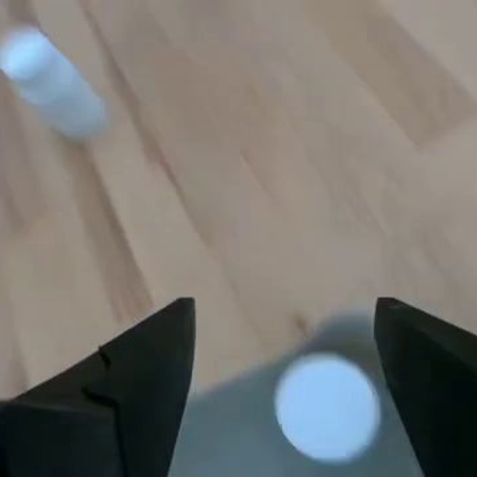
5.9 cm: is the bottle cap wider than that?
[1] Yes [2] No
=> [2] No
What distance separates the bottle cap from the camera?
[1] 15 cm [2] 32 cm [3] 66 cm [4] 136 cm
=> [1] 15 cm
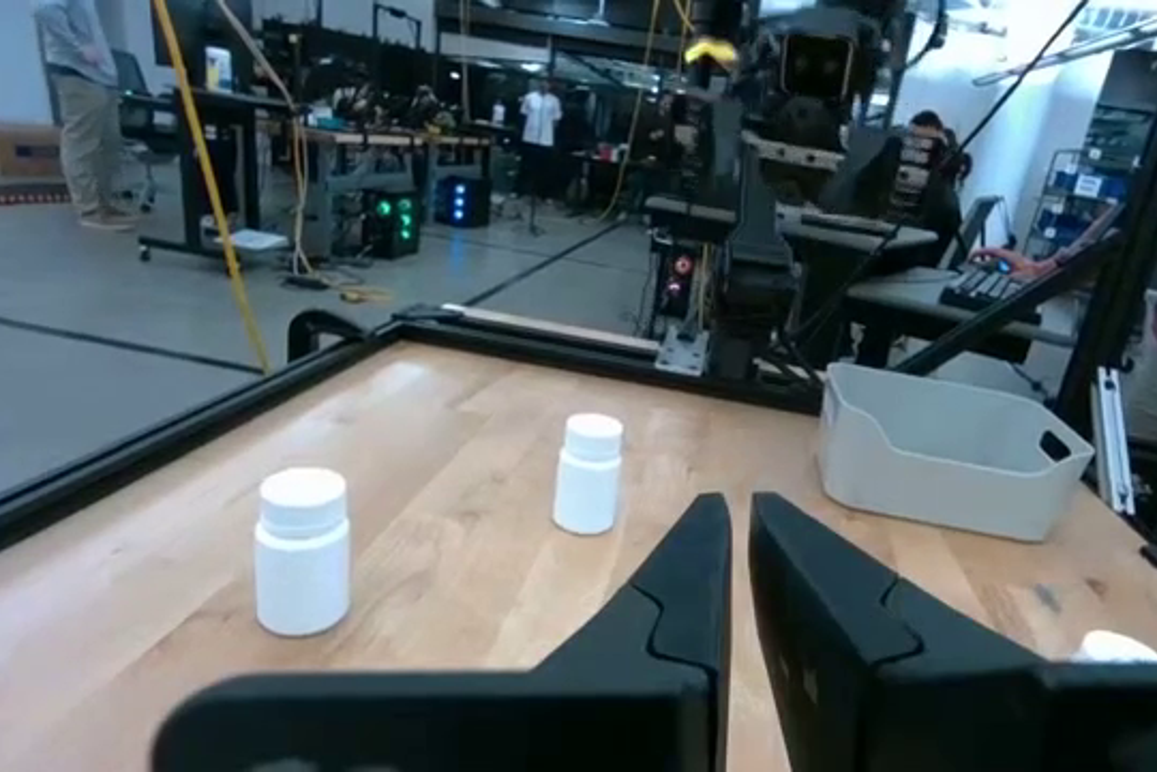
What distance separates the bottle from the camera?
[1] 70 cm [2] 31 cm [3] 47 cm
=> [2] 31 cm
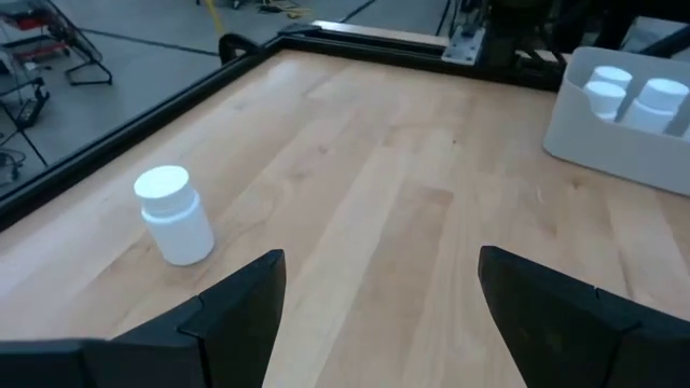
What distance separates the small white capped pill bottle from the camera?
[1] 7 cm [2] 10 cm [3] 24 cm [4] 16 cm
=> [3] 24 cm
